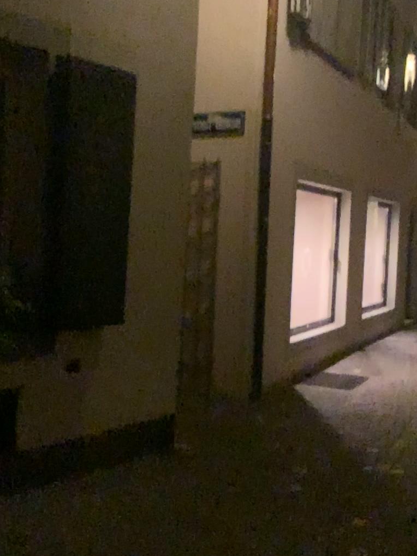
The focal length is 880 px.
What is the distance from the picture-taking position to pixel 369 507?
4.89 meters

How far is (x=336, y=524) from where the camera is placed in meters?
4.65

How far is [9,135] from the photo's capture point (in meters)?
4.76

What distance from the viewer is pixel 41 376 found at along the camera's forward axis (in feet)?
16.1

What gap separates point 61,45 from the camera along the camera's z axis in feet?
16.0

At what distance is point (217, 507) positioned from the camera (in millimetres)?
4776
